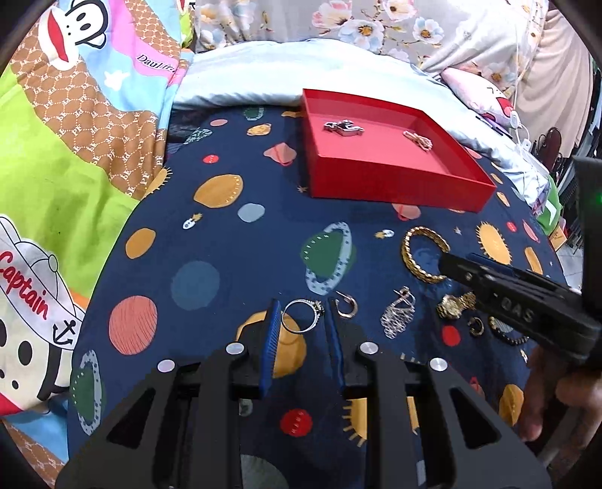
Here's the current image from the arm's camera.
How much distance lies between the navy planet-print cloth at [226, 263] and the pale pillow at [263, 72], point to point?
=> Roughly 48.2 centimeters in a straight line.
depth of the navy planet-print cloth at [226, 263]
=> Depth: 17.4 centimeters.
Is the red tray at [376, 188] farther from the camera than the pale pillow at [263, 72], or is it the other way around?
=> The more distant is the pale pillow.
Is the spot at [427, 228] or is the spot at [283, 266] the farther one from the camera?
=> Farther: the spot at [427, 228]
Range to the spot at [351, 233]?
=> It's about 20.5 centimeters away.
